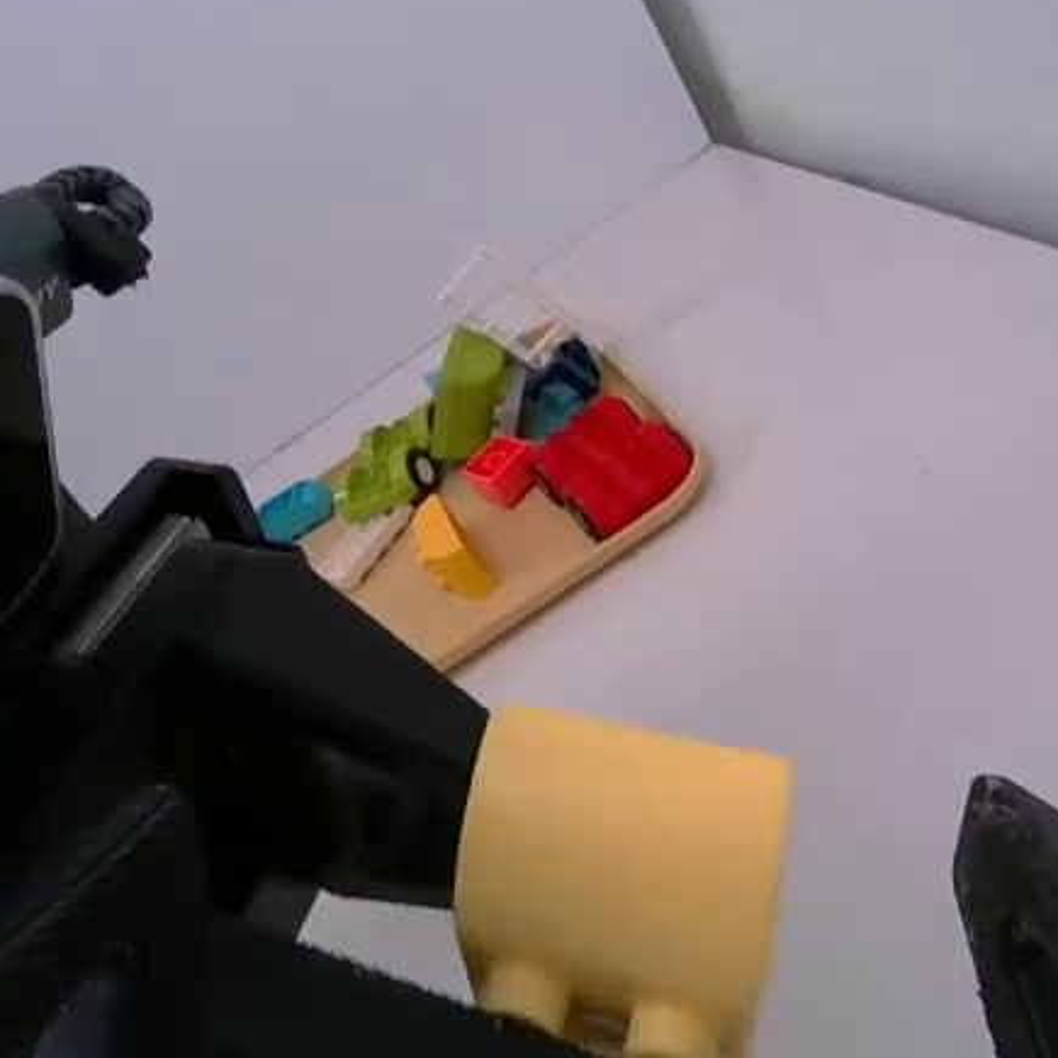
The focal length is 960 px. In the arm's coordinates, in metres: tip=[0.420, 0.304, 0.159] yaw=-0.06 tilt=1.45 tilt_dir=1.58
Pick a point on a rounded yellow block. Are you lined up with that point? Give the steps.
Rounded yellow block: at (626, 852)
Spot straight below the gripper: (583, 845)
Error right in the image: about 0.004 m
Error up in the image: about 0.000 m
Image right, in the arm's axes = (cos(yaw), sin(yaw)) = (cos(-0.06), sin(-0.06)) = (0.998, -0.060)
Image up, in the arm's axes = (-sin(yaw), cos(yaw)) = (0.060, 0.998)
Move = error right * image right + error up * image up = 0.004 * (0.998, -0.060) + 0.000 * (0.060, 0.998) = (0.004, 0.000) m
Goal = tip + move = (0.420, 0.304) + (0.004, 0.000) = (0.424, 0.304) m
Distance to move = sqrt(0.004^2 + 0.000^2) = 0.004 m
Lined up (within 0.02 m)? 0.004 < 0.02, so yes
